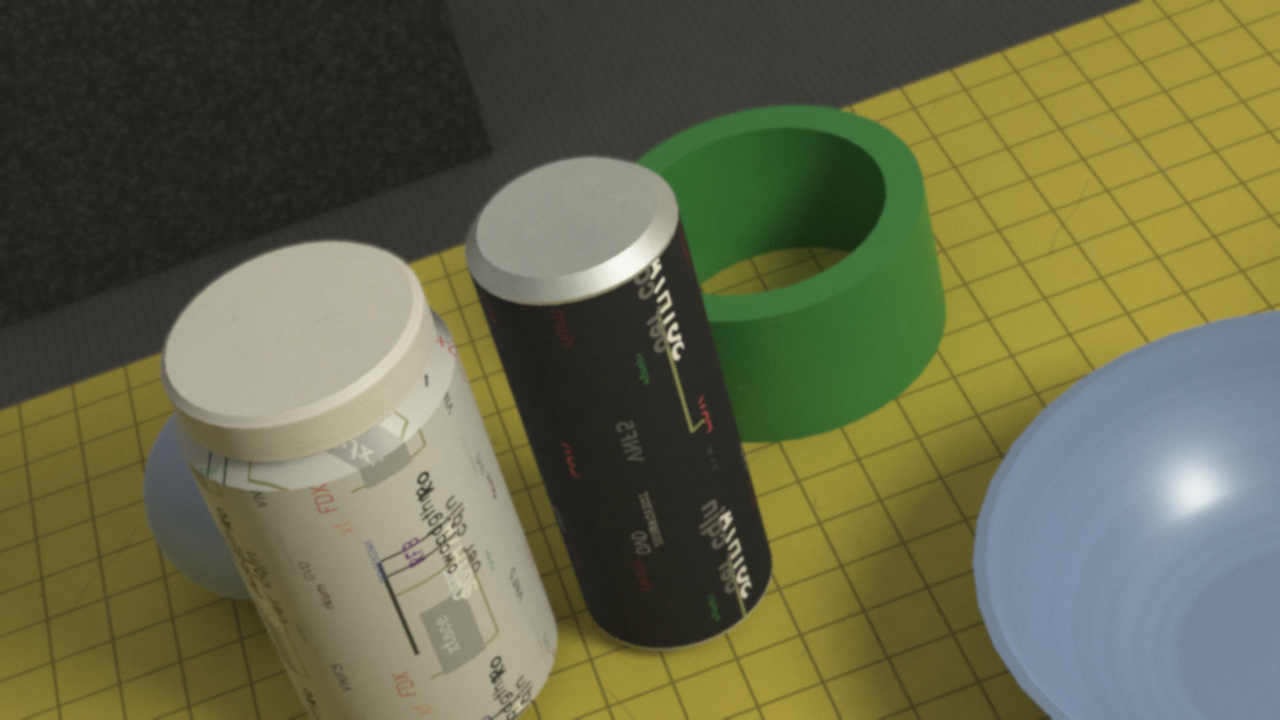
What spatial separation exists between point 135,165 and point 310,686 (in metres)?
1.381

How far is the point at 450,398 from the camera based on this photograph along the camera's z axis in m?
0.593

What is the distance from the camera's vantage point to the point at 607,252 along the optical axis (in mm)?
578

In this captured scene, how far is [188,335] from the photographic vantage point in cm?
59.6

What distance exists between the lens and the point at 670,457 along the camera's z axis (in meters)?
0.613

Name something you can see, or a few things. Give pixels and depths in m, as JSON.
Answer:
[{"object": "can", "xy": [623, 399], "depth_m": 0.597}]

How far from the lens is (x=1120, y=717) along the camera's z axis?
1.954ft

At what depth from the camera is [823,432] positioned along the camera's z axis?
711mm

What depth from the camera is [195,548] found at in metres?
0.676

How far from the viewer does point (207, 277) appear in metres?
2.011

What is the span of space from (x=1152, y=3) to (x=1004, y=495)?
0.901 ft

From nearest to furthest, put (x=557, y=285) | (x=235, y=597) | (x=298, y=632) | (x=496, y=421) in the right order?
1. (x=557, y=285)
2. (x=298, y=632)
3. (x=235, y=597)
4. (x=496, y=421)

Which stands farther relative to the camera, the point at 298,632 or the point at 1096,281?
the point at 1096,281

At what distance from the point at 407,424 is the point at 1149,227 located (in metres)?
0.272

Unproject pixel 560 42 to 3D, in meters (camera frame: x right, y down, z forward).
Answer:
(-0.070, -0.278, 2.151)

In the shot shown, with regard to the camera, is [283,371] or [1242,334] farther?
[1242,334]

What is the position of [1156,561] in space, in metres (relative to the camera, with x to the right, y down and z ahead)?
(0.134, 0.052, 0.637)

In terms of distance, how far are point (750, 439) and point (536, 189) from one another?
14.2 centimetres
